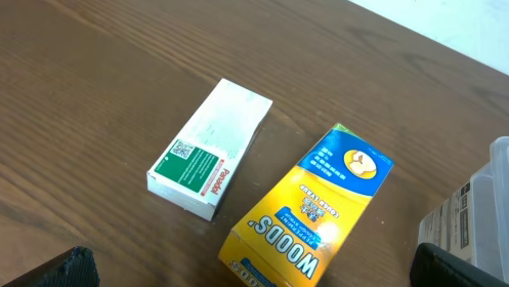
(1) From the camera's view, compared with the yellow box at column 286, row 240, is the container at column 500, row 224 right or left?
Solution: right
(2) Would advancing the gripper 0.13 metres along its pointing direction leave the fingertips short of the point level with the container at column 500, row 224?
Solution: No.
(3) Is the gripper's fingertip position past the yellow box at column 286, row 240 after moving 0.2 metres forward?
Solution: Yes.
